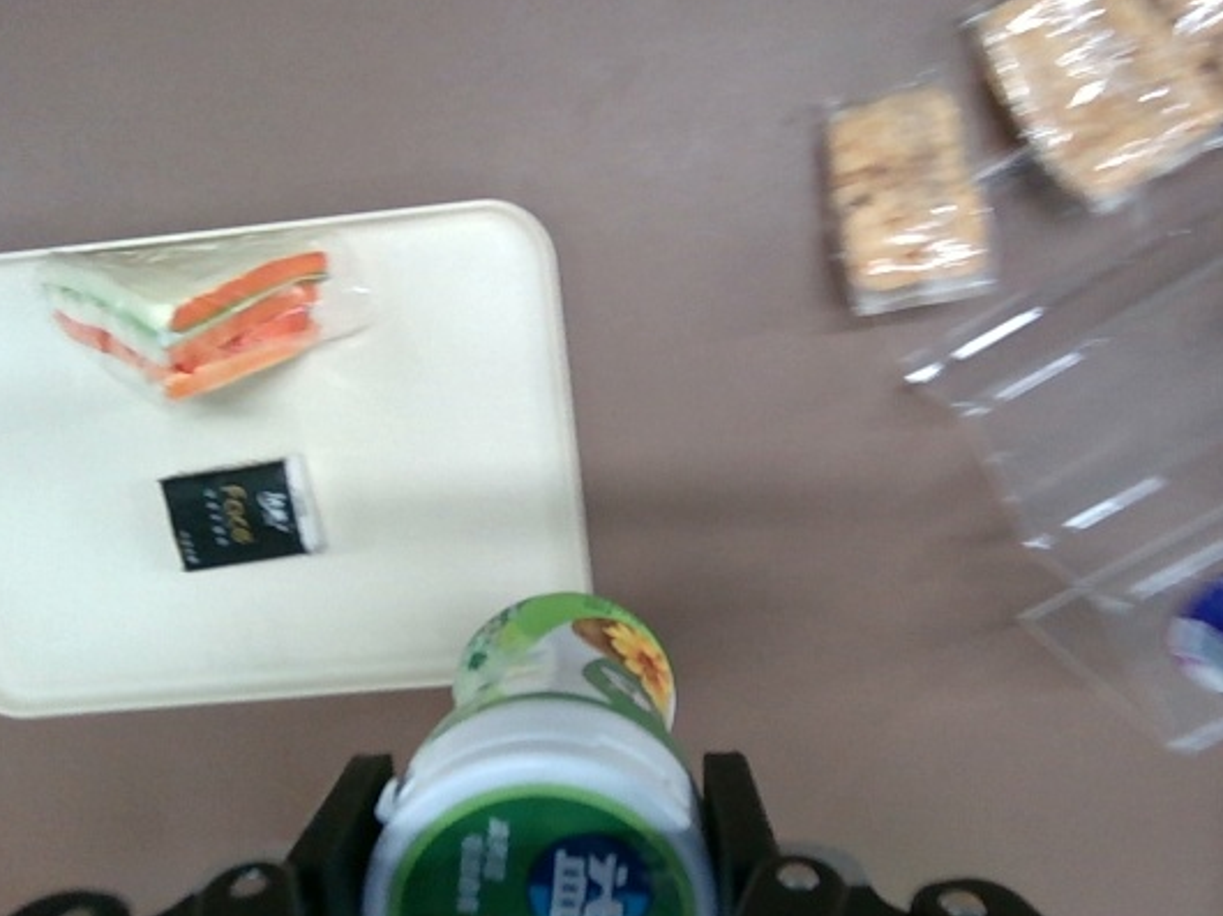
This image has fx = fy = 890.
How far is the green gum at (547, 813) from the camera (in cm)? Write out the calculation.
Actual size ≈ 4.9 cm
Opposite edges: (377, 813), (698, 813)
Size in pixels = 698 − 377 = 321 px
Distance = focal length × actual size ÷ size in pixels = 890 × 4.9 ÷ 321 = 13.6 cm
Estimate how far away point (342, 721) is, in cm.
53.9
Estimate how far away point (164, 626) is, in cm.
52.9
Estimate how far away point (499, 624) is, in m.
0.204
